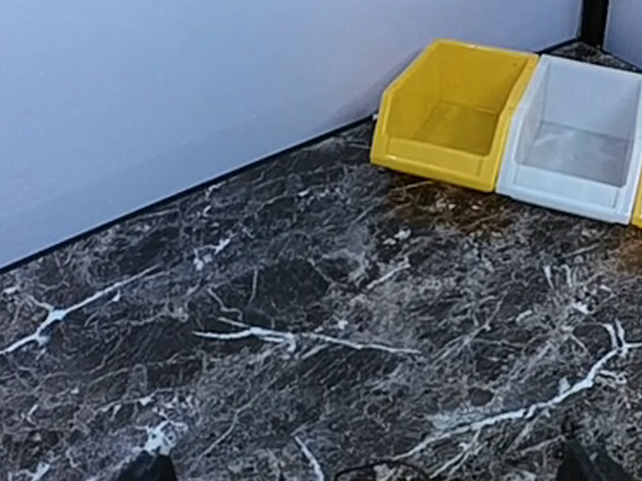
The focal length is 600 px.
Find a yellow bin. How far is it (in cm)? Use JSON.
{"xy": [445, 116], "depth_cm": 65.2}
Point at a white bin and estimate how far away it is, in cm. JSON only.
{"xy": [571, 160], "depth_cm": 57.6}
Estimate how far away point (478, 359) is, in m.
0.399
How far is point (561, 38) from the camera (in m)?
0.843
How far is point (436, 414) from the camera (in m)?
0.367
